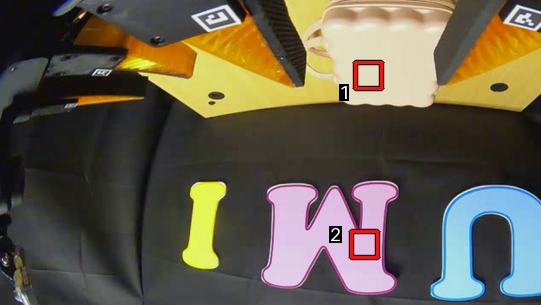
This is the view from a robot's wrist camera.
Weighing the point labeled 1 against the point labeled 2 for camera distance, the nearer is the point labeled 1.
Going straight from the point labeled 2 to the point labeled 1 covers 0.397 m.
